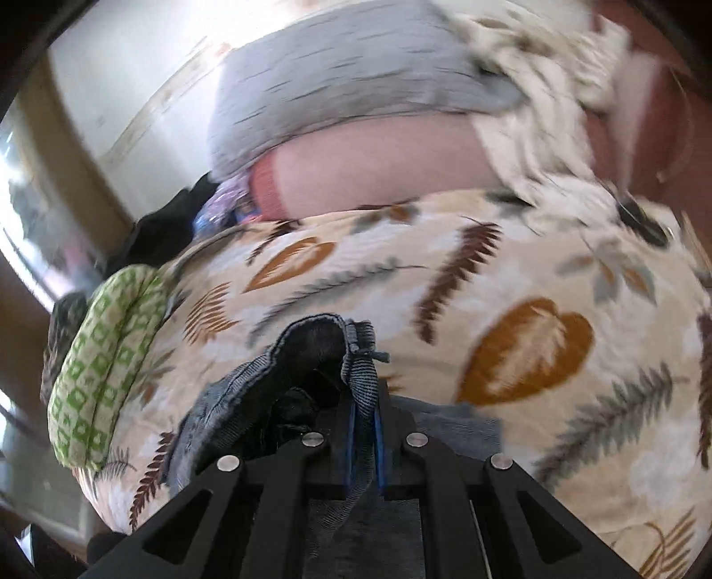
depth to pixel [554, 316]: 241 millimetres
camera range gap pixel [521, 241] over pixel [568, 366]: 118 millimetres
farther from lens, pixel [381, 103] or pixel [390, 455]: pixel [381, 103]
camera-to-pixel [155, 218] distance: 594 millimetres
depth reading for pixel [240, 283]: 478 millimetres
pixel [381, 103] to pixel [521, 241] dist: 322 millimetres
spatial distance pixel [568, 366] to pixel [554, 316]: 61 millimetres
